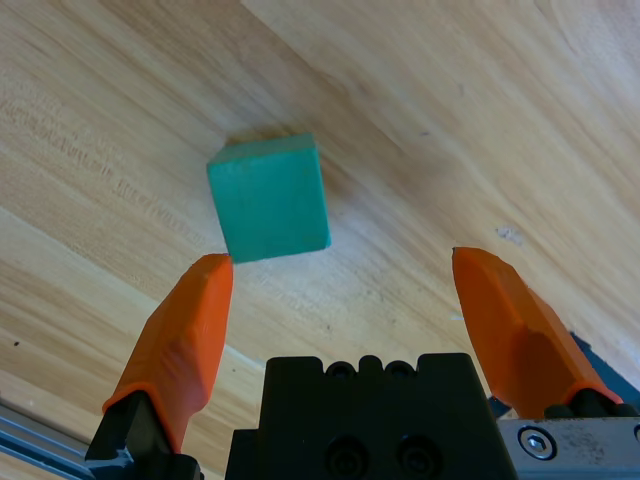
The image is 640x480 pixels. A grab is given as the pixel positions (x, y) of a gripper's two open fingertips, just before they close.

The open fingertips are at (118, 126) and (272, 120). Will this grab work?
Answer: No

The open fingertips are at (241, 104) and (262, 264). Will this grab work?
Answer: Yes

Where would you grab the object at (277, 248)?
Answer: [[205, 199], [346, 175]]

